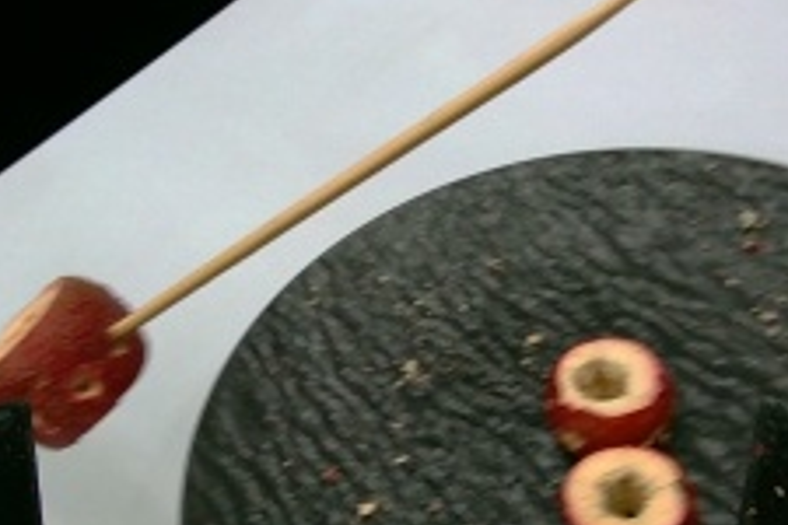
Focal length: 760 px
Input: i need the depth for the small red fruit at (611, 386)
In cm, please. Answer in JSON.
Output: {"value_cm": 19.0}
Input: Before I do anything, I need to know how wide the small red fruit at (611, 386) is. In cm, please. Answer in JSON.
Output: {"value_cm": 2.8}
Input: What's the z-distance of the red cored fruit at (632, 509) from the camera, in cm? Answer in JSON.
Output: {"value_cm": 17.3}
